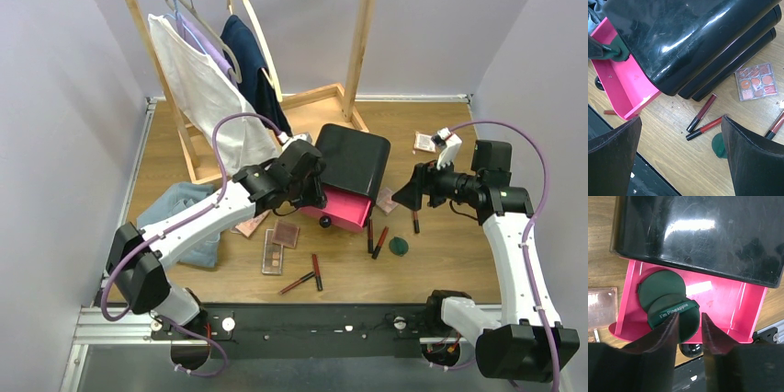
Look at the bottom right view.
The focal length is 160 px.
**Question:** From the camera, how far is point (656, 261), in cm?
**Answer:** Roughly 12 cm

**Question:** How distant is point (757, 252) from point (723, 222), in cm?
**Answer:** Roughly 5 cm

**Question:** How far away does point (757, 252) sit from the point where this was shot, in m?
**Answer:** Roughly 0.15 m

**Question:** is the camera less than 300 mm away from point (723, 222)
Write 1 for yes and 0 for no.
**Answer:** 1

